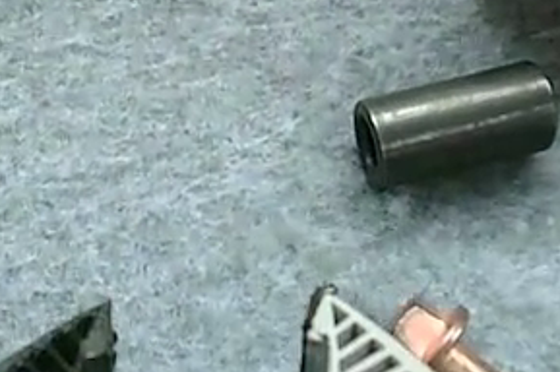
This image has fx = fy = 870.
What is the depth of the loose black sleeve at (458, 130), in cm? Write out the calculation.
True size ≈ 1.7 cm
Edge pixels: (447, 79), (466, 164)
Size in pixels = √((466 − 447)² + (164 − 79)²) = 87 px
Depth = focal length × true size / size in pixels = 870 × 1.7 / 87 = 17.0 cm
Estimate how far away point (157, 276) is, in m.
0.174
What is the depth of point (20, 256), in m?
0.178
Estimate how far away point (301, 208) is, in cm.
17.5
